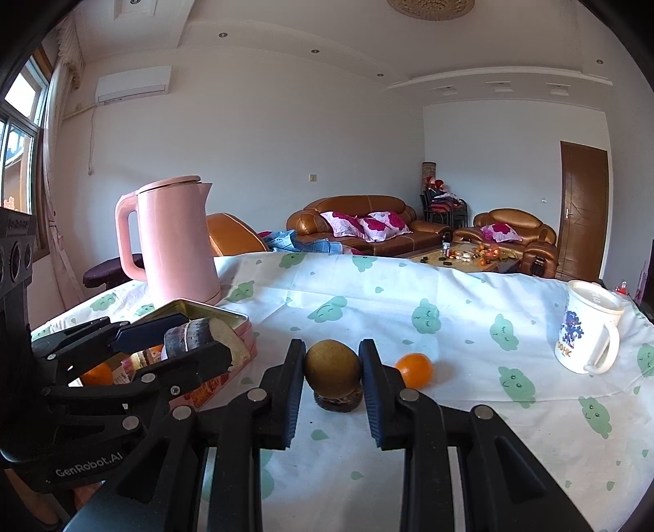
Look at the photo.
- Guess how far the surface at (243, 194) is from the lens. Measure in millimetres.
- Roughly 2415 mm.
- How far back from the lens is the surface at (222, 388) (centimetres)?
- The surface at (222, 388) sits about 22.4 cm away.
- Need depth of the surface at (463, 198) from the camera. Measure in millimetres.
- Roughly 3739 mm.
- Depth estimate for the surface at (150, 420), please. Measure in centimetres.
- 6.5 cm, roughly.
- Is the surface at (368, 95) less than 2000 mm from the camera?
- Nope.
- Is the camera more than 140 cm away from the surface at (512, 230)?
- Yep.
